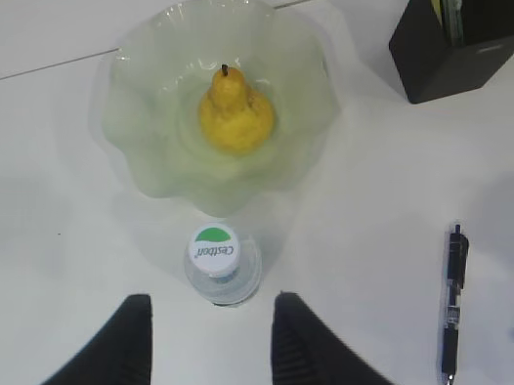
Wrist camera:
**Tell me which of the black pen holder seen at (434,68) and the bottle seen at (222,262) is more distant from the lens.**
the black pen holder

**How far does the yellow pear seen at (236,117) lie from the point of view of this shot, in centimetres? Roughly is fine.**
43 cm

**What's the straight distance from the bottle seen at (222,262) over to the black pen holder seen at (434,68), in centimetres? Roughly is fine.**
28 cm

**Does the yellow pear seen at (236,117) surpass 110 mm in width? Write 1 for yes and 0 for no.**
0

